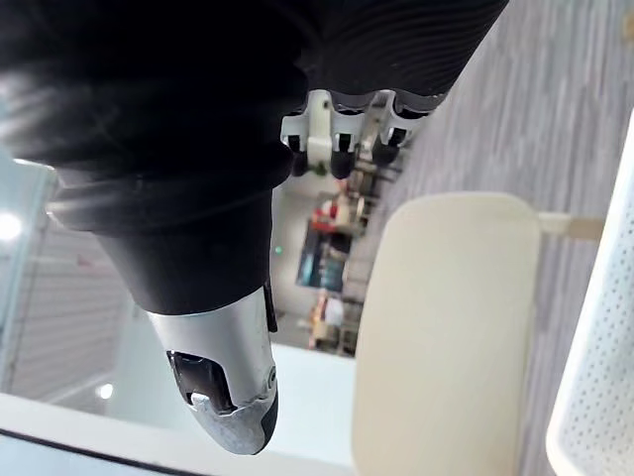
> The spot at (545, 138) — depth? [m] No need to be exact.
1.17
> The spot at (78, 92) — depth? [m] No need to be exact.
0.04
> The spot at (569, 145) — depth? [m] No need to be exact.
1.04
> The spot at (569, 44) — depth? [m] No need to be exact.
1.11
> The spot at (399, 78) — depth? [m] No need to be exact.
0.09
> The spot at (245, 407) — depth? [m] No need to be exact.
0.07
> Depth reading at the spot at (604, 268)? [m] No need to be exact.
0.29
